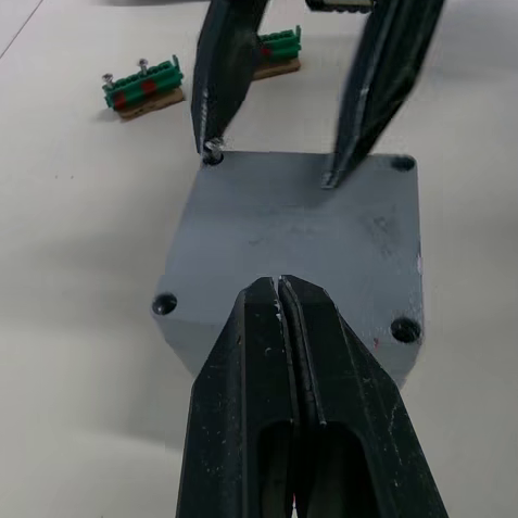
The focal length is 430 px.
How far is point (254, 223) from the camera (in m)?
0.130
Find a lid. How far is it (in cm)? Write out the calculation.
Location: (299, 226)
Edge pixels: (165, 265), (421, 271)
Size in pixels = √((421 − 165)² + (271 − 265)²) = 256 px
Real size ≈ 7.1 cm
Distance from the camera = focal length × real size / size in pixels = 430 × 7.1 / 256 = 11.9 cm
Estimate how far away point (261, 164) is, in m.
0.142
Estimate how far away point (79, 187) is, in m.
0.223
